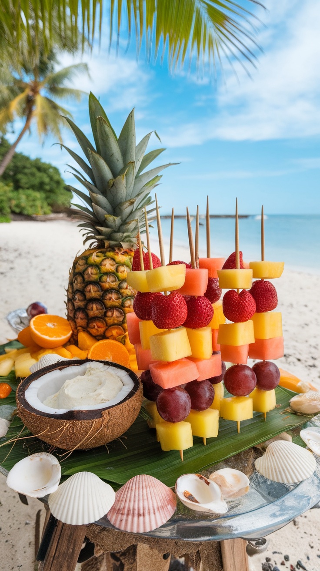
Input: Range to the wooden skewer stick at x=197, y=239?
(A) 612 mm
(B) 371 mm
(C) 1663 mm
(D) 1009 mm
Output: (B) 371 mm
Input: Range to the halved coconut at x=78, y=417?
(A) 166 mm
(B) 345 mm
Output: (B) 345 mm
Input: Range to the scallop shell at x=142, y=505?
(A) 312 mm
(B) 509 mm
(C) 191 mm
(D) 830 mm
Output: (A) 312 mm
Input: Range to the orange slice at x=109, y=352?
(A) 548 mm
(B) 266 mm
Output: (A) 548 mm
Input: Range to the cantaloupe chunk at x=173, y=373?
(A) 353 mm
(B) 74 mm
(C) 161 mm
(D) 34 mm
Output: (A) 353 mm
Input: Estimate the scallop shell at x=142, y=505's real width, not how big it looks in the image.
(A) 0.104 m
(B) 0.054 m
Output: (B) 0.054 m
